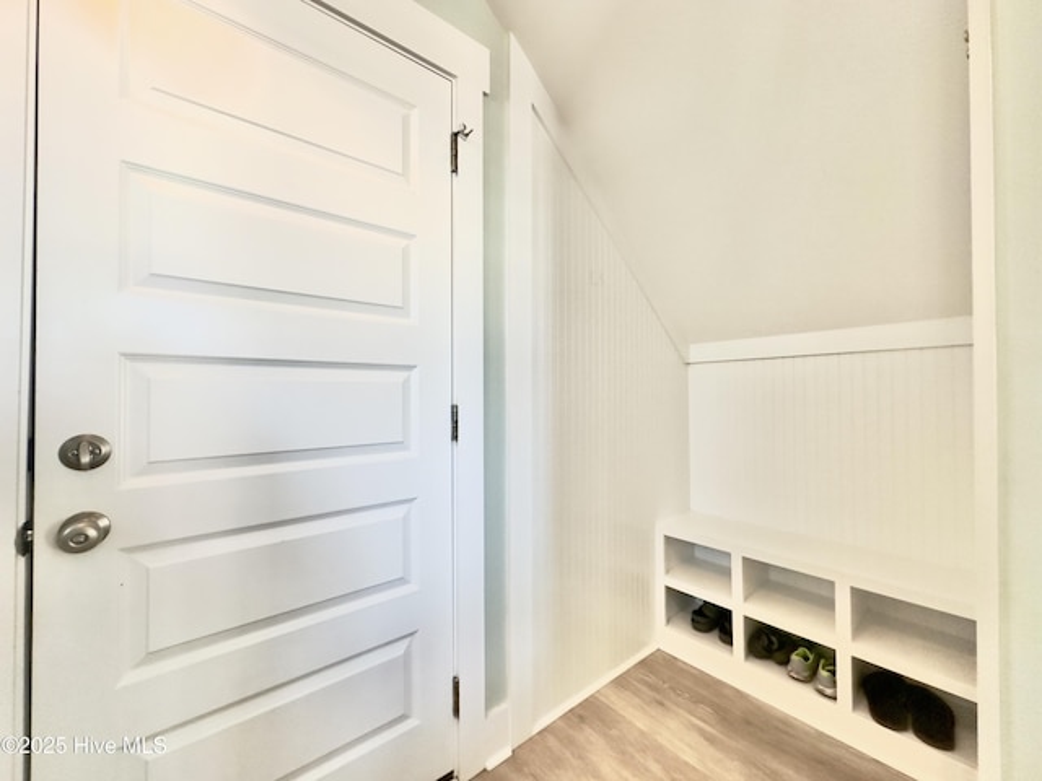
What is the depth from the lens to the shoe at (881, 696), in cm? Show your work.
Edge pixels: (885, 669), (885, 727)
Real span across the view: about 19.1 cm
Apparent span = 727 - 669 = 58 px
Focal length: about 400 px
Depth = focal length * real span / apparent span = 400 * 19.1 / 58 = 131.7 cm
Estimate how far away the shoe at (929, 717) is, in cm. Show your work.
Edge pixels: (909, 684), (953, 750)
Real span across the view: about 24.2 cm
Apparent span = sqrt((953 - 909)^2 + (750 - 684)^2) = 79 px
Depth = focal length * real span / apparent span = 400 * 24.2 / 79 = 122.5 cm
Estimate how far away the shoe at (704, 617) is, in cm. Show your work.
Edge pixels: (689, 617), (721, 617)
Real span across the view: about 13.9 cm
Apparent span = 721 - 689 = 32 px
Depth = focal length * real span / apparent span = 400 * 13.9 / 32 = 173.8 cm
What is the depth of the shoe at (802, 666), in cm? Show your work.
Edge pixels: (807, 647), (797, 681)
Real span across the view: about 12.8 cm
Apparent span = sqrt((807 - 797)^2 + (681 - 647)^2) = 35 px
Depth = focal length * real span / apparent span = 400 * 12.8 / 35 = 146.3 cm
